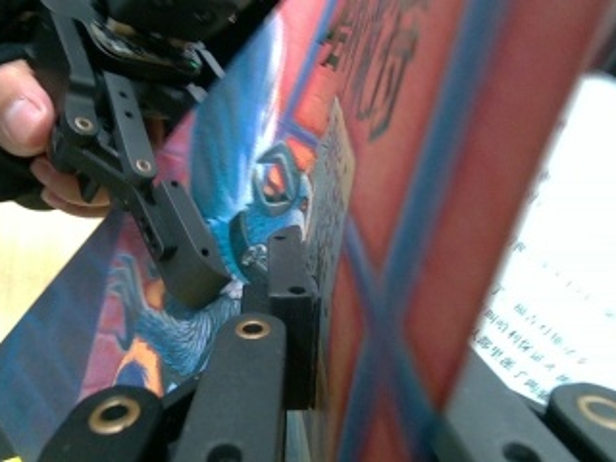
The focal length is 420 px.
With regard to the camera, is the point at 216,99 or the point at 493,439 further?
the point at 216,99

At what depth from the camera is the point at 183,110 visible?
0.184 metres

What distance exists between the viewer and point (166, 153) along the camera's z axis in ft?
0.561

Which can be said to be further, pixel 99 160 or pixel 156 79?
pixel 156 79

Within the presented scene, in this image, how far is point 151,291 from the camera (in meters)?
0.152

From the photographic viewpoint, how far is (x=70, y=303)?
0.164 metres

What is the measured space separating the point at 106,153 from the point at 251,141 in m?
0.050

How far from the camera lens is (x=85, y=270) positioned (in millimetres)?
166

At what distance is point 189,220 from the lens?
13.7 cm

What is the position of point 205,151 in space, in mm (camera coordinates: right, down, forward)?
(-41, -32, 163)

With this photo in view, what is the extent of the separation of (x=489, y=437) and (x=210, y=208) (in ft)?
0.412

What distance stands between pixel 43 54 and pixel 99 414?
13.1 cm

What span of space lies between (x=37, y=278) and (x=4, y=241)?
51 millimetres

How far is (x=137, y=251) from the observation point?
0.515 ft

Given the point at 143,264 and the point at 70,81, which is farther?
the point at 143,264

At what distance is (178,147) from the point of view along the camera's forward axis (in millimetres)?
169

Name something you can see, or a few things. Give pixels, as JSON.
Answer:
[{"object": "book", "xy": [409, 193]}]

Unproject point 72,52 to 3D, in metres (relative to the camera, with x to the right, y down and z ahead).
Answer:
(-0.078, -0.059, 0.132)
